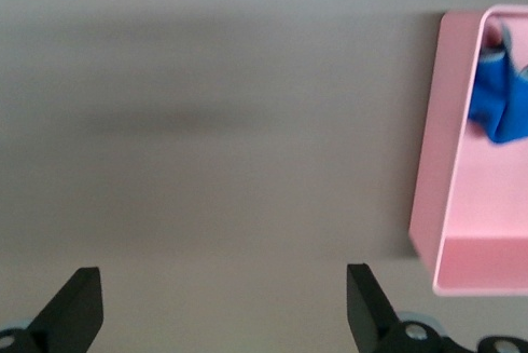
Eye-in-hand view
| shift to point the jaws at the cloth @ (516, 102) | right: 298 mm; up: 45 mm |
